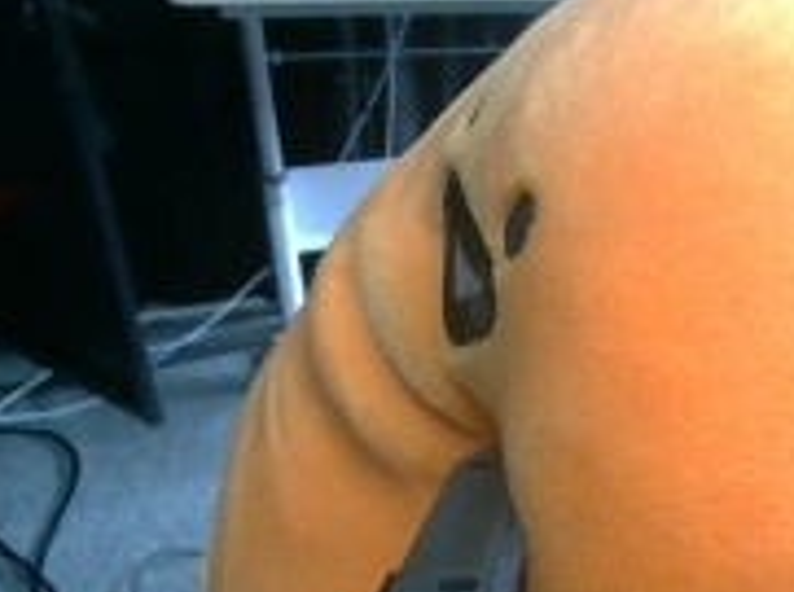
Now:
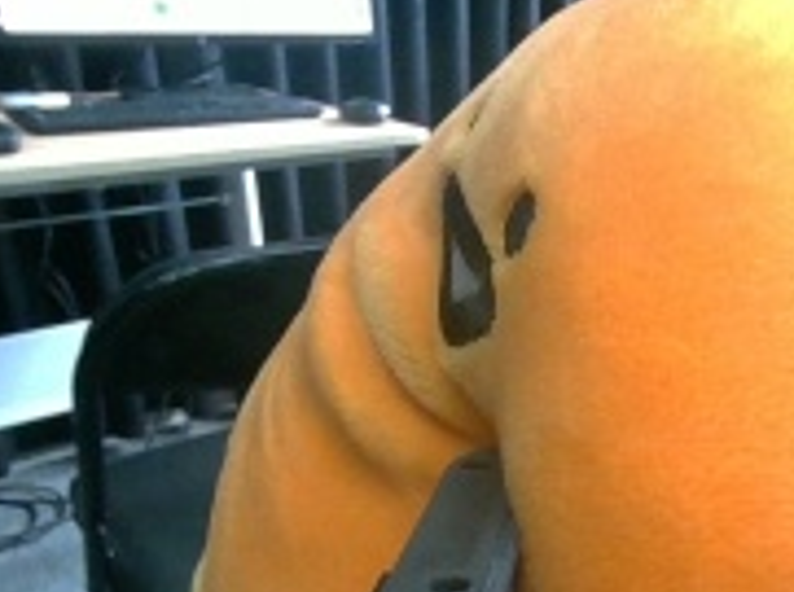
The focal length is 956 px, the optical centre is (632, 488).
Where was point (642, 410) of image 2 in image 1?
moved
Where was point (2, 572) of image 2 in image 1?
hidden
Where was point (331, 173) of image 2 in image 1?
hidden
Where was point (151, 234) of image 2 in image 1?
hidden
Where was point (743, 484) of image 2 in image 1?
moved
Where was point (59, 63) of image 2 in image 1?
out of view
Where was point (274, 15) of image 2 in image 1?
out of view
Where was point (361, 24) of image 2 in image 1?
out of view
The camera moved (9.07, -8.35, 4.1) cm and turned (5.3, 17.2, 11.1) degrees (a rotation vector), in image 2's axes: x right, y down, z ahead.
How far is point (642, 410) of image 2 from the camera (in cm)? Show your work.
Match in image 1: it moved, so can't triangulate
Depth by eye ≈ 7.9 cm
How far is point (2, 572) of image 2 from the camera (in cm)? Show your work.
Match in image 1: hidden, so can't triangulate
Depth by eye ≈ 166.9 cm
